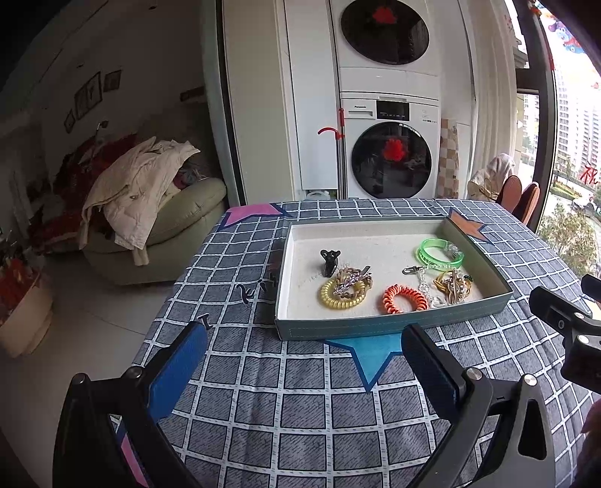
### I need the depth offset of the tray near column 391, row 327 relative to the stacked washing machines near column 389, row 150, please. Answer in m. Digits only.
-0.944

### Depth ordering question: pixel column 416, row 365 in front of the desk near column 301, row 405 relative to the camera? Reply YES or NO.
YES

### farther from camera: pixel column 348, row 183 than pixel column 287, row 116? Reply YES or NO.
YES

